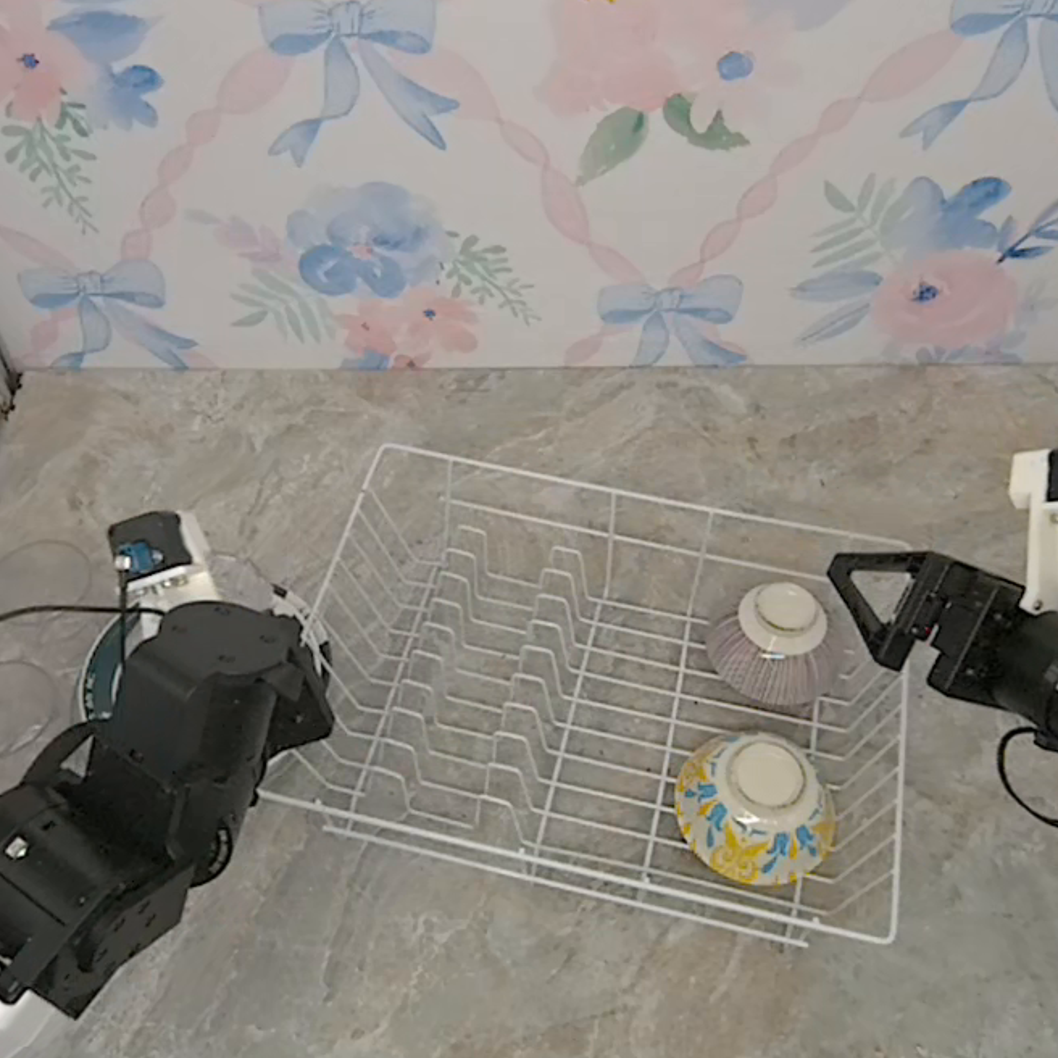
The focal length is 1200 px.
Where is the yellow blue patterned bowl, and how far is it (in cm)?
(755, 808), 85.5 cm
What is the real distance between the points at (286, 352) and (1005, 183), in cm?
70.8
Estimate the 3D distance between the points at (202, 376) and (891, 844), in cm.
79.4
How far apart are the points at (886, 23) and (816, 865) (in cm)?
66.3
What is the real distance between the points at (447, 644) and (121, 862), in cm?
53.1
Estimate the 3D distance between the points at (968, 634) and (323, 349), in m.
0.785
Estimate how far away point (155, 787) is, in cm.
50.7
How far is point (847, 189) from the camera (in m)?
1.097
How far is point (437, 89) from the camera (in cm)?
101.6
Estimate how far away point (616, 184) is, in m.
1.089
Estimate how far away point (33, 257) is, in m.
1.147
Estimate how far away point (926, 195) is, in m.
1.097
